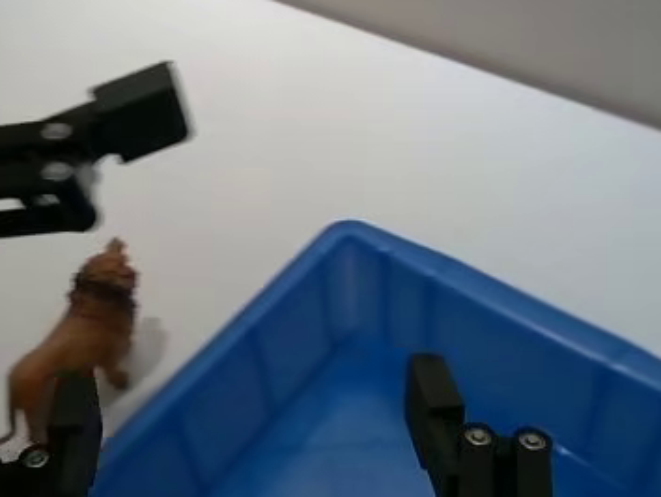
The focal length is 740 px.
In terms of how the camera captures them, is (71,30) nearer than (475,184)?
No

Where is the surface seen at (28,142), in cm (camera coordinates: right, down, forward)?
(-6.2, -2.2, 14.4)

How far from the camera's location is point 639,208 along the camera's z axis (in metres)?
0.431

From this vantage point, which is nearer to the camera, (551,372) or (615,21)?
(551,372)

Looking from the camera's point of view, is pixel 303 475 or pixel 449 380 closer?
pixel 449 380

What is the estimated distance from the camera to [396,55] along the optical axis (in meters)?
0.542

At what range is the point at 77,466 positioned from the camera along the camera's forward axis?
0.148 m

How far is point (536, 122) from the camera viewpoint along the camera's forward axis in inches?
19.03

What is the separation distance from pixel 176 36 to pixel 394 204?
258 millimetres

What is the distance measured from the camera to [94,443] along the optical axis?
0.159m

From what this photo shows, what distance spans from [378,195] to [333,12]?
214mm

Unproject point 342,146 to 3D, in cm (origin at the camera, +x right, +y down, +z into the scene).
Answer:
(0.7, -6.7, 48.3)

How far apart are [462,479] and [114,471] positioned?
0.157 m

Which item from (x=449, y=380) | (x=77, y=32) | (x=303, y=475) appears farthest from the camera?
(x=77, y=32)

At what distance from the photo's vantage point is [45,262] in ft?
1.427

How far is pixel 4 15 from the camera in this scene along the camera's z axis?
0.625 m

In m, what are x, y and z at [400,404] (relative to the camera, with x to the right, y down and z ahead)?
(0.031, 0.071, 0.349)

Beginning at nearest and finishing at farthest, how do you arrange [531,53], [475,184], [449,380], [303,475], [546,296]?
[449,380], [303,475], [546,296], [475,184], [531,53]

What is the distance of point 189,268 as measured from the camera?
0.428 meters

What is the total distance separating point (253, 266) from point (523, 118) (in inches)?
7.94

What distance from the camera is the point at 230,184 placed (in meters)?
0.467

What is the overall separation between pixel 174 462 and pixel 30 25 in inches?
18.62

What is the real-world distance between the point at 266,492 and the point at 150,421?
0.250 ft
